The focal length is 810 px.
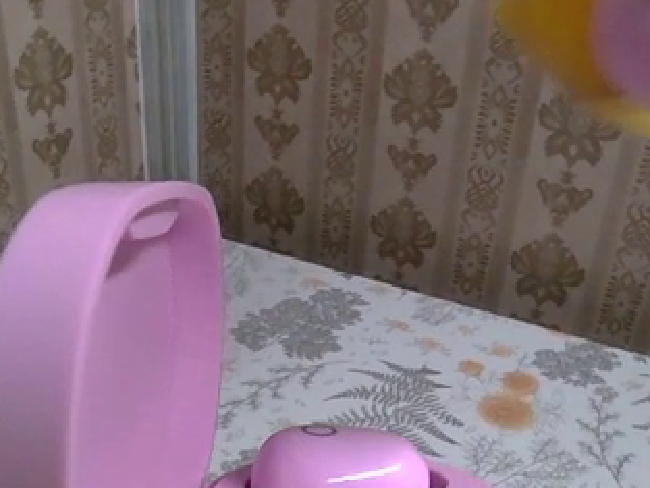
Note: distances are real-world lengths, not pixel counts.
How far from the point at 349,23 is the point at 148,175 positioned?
0.270 meters

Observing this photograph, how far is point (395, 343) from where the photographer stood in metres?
0.646

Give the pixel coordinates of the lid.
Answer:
(86, 401)

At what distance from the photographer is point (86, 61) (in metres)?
0.746

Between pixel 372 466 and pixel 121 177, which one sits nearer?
pixel 372 466

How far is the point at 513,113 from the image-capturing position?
69.8cm

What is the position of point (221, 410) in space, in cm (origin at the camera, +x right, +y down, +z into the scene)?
(-7.2, 11.6, 55.4)

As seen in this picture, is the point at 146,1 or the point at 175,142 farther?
the point at 175,142

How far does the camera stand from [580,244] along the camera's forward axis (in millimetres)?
710

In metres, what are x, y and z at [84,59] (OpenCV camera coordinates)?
(-0.213, -0.161, 0.743)

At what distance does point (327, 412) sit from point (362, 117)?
312mm

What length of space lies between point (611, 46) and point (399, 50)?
2.206ft

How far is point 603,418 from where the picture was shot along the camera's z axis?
57.0 centimetres

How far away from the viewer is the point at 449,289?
2.582 ft

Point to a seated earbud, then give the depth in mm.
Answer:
(335, 470), 87 mm

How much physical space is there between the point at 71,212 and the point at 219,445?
47.9 centimetres

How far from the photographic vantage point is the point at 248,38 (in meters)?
0.789

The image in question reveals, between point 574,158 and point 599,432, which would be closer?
point 599,432

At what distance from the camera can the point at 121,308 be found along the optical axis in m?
0.087
